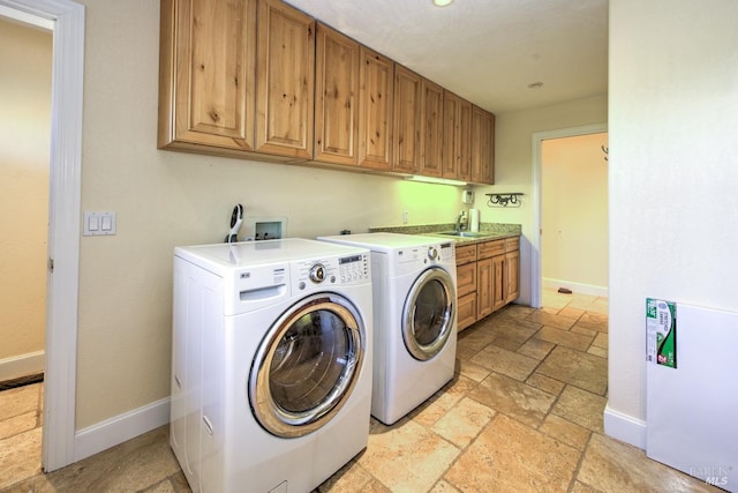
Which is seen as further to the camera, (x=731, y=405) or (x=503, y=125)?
(x=503, y=125)

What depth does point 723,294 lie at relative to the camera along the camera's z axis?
1403 mm

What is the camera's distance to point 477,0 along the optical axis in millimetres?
1849

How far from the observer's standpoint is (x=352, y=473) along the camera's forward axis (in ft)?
4.68

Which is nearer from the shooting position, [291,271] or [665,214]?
[291,271]

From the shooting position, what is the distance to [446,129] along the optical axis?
10.4 ft

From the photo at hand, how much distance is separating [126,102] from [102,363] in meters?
1.27

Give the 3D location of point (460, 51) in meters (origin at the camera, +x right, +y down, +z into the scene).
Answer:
(0.69, -1.46, 2.43)

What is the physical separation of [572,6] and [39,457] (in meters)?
3.62

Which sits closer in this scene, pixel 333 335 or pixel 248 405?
pixel 248 405

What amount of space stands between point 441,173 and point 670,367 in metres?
2.17

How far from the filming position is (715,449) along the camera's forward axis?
1398mm

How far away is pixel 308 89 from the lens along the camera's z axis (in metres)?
1.96

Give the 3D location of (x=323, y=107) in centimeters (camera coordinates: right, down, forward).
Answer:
(-29, -87, 204)

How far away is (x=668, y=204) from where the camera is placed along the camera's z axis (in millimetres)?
1503

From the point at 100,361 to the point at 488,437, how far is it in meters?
1.96

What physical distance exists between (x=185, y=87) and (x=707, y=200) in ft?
7.89

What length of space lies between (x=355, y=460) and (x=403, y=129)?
2270 mm

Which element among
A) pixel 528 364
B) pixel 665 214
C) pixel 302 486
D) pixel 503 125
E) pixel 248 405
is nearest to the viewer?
pixel 248 405

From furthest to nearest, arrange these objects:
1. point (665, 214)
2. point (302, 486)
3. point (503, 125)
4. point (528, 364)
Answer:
point (503, 125), point (528, 364), point (665, 214), point (302, 486)

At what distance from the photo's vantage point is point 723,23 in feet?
4.50

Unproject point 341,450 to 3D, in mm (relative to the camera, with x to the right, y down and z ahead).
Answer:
(-118, 890, 1415)

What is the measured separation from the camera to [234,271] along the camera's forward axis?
3.39ft
